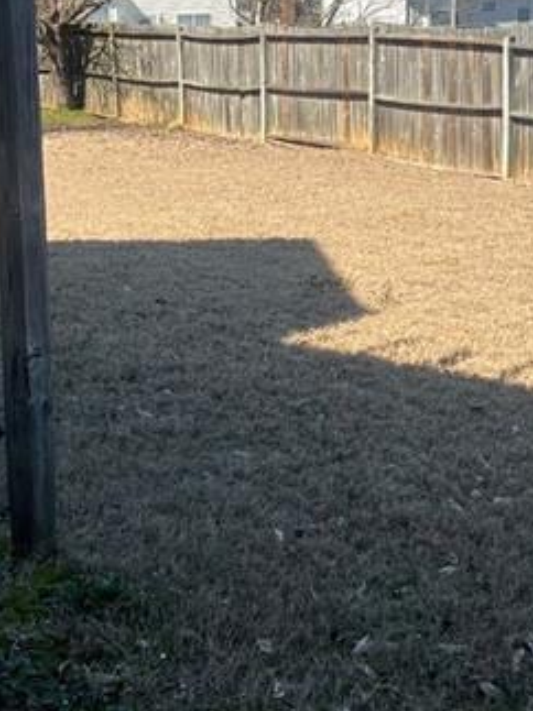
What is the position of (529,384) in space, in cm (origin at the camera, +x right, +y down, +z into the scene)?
(119, 12, 525)

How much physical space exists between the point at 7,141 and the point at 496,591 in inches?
70.4

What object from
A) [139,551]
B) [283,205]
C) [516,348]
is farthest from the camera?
[283,205]

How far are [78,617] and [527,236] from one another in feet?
22.2

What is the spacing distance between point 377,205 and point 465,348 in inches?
186

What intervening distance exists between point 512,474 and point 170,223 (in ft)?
19.5

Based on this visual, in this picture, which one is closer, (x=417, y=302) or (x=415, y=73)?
(x=417, y=302)

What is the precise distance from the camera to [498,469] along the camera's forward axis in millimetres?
4166

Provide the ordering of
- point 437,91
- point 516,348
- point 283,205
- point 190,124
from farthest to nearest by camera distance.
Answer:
point 190,124 > point 437,91 > point 283,205 > point 516,348

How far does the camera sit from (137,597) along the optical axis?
303 centimetres

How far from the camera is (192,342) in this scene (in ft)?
19.1

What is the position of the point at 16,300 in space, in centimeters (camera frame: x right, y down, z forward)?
(-67, -15, 304)

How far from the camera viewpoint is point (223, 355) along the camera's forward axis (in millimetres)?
5608

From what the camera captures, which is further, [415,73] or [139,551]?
[415,73]

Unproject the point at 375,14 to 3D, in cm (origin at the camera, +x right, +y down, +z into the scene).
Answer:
(308, -962, 3162)

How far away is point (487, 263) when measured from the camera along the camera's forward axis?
7970 mm

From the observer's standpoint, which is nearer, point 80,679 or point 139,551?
point 80,679

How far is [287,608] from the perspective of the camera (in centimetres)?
305

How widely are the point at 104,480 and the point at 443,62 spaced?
371 inches

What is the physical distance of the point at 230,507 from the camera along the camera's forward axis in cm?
374

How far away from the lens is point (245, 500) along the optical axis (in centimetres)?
379

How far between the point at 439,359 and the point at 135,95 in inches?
480

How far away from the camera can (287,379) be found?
5224 millimetres
